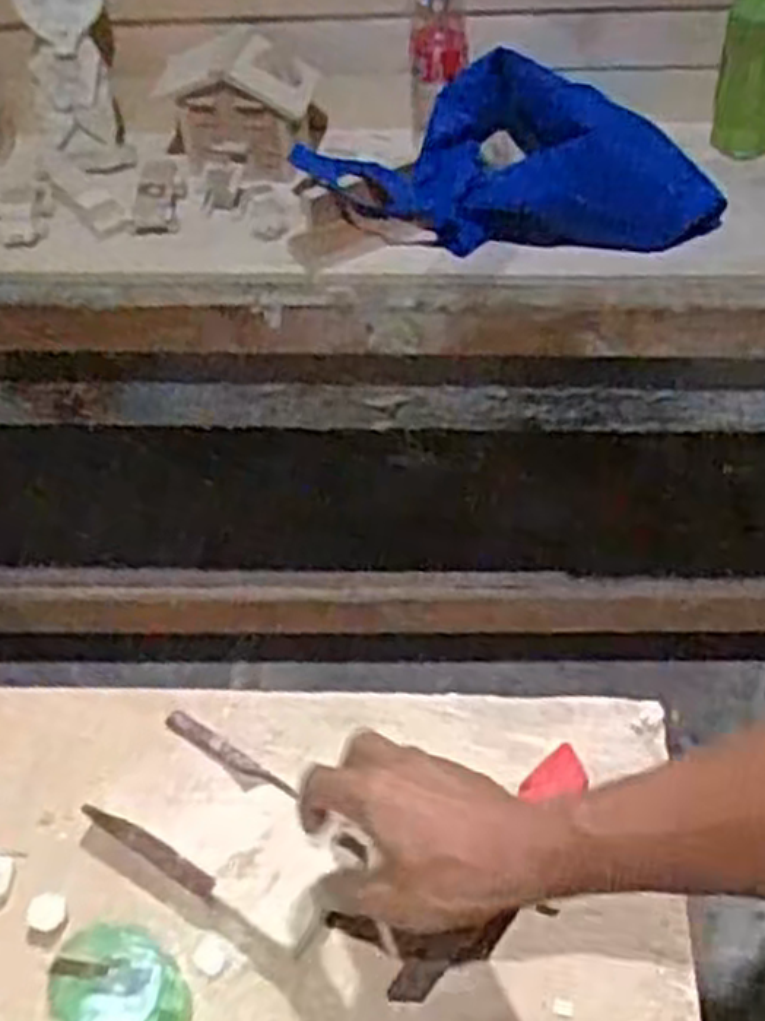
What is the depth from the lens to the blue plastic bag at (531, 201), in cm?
113.3
